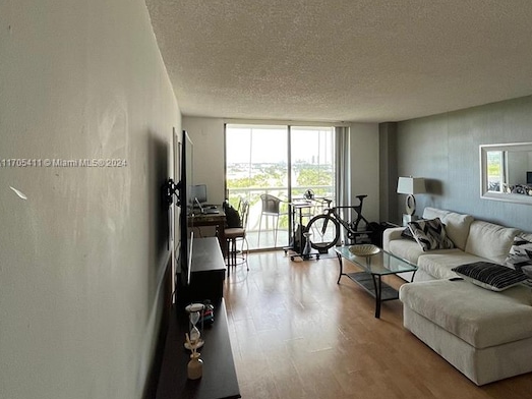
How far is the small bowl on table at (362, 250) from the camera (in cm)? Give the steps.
Opposite edges: (348, 250), (380, 250)
Physical size ≈ 39.3 cm
Apparent size = 380 − 348 = 32 px
Focal length ≈ 350 px
Distance = focal length × physical size ÷ apparent size = 350 × 39.3 ÷ 32 = 429.8 cm
